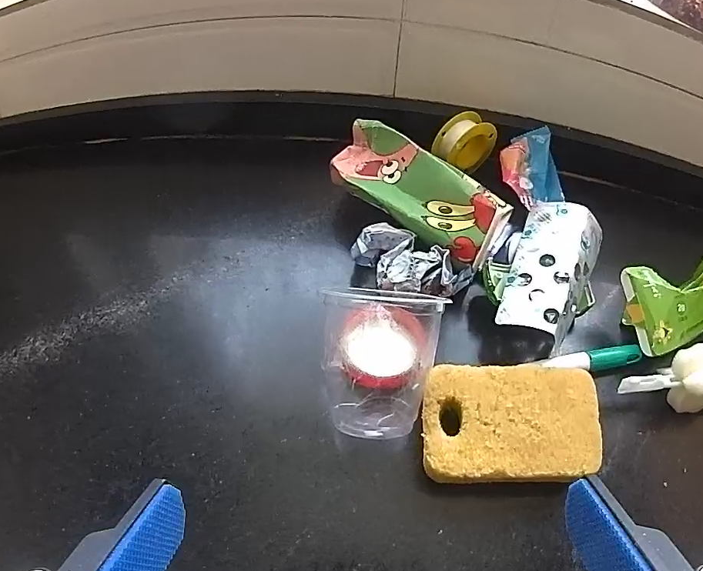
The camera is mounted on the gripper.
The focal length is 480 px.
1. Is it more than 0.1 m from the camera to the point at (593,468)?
yes
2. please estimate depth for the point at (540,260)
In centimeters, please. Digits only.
29
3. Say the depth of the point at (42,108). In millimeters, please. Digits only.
411
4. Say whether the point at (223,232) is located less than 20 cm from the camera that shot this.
no
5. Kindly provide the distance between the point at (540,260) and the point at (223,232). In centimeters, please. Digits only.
23
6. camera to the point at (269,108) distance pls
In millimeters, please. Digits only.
396
